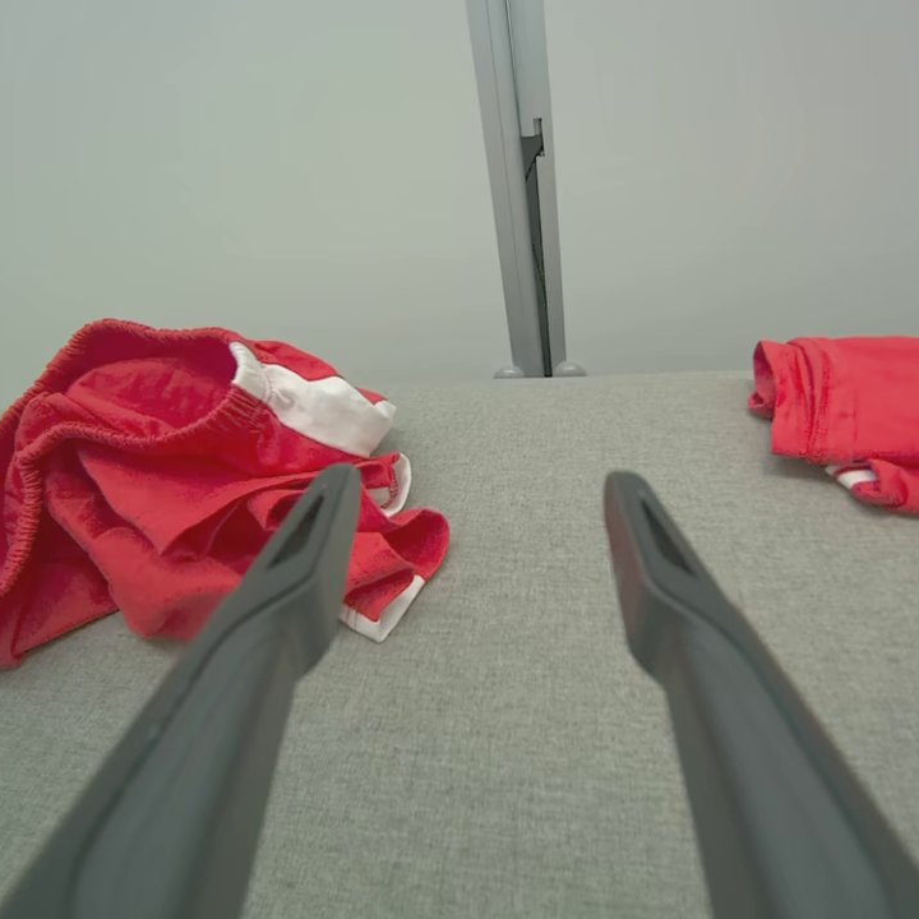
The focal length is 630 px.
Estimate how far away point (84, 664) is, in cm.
24.4
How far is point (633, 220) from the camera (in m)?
0.626
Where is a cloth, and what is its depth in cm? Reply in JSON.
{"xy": [119, 495], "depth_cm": 23.3}
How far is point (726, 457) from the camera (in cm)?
30.9
